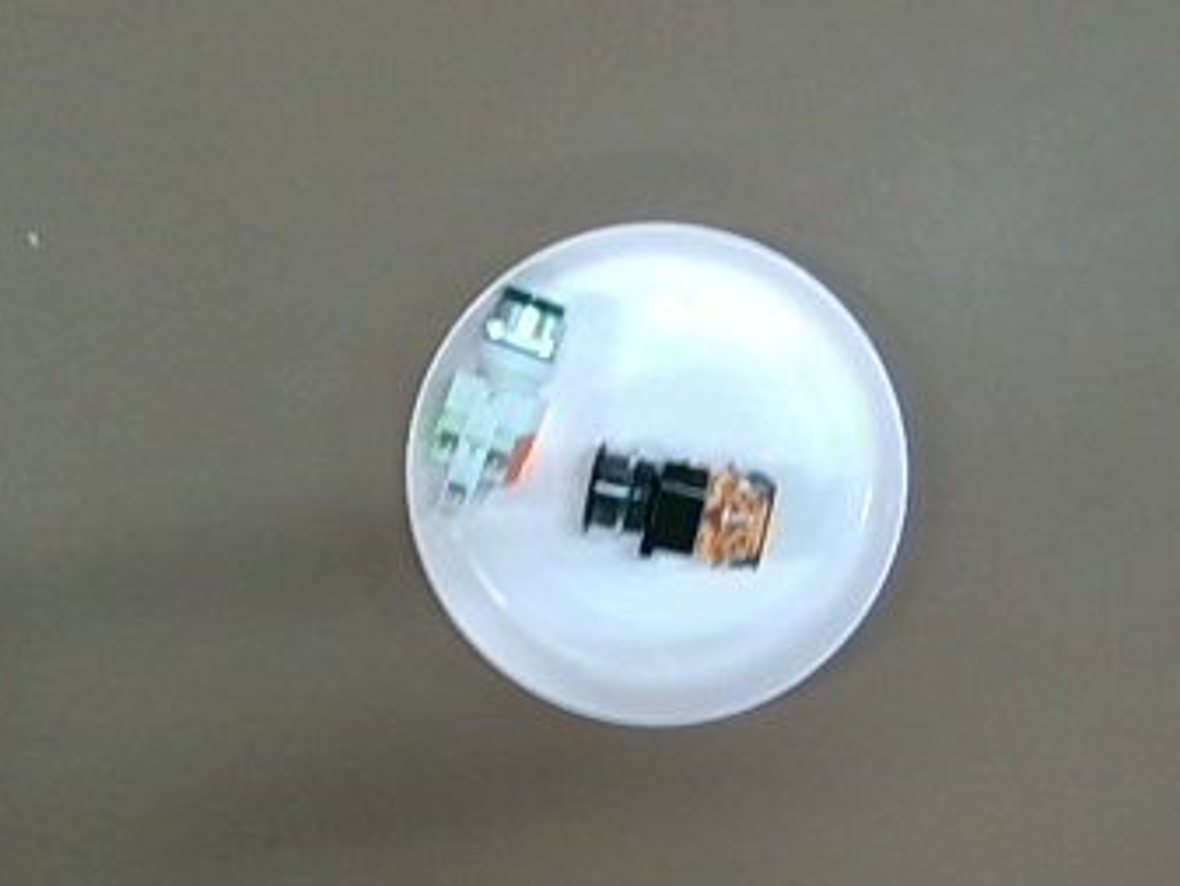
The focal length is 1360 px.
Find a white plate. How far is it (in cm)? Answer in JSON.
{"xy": [705, 348], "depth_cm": 50.9}
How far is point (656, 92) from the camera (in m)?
0.501
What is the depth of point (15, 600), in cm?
52.0
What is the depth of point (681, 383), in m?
0.511
